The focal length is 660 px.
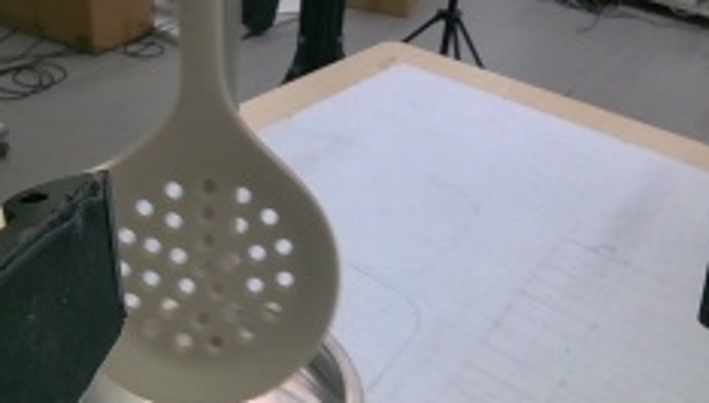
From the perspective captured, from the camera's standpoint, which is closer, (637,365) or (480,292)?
(637,365)

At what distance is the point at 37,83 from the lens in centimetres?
200.7

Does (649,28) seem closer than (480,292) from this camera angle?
No

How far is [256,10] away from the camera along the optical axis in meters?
2.470

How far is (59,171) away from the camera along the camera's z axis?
64.48 inches

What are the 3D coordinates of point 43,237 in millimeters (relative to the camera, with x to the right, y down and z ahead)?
(-34, 4, 72)

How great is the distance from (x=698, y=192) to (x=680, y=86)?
88.60 inches

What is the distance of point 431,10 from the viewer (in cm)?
297.6

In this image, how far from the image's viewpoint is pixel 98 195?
8.5 cm

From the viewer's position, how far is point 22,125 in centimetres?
179.7

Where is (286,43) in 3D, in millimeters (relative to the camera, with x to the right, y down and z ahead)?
(-259, -599, 2469)

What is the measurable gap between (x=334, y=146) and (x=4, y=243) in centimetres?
49.7

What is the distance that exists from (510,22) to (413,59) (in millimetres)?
2395

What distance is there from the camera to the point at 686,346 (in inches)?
15.89

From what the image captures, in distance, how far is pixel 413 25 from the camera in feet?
9.040

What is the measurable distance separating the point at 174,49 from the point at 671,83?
6.238 ft

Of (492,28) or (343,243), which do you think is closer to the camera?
(343,243)
